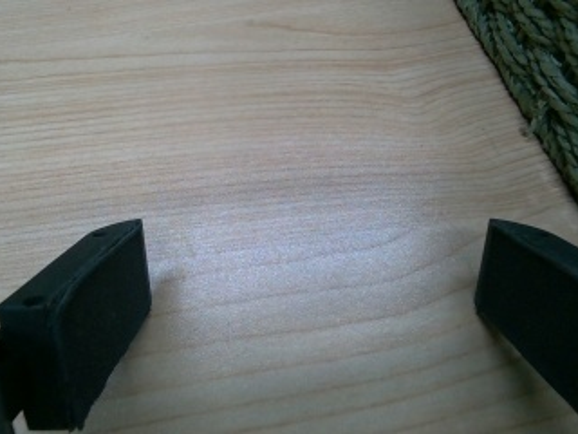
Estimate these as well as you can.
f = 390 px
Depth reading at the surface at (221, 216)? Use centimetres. 13.9cm
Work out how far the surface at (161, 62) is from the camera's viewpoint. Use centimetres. 17.0cm
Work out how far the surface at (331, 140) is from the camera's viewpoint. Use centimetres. 16.1cm
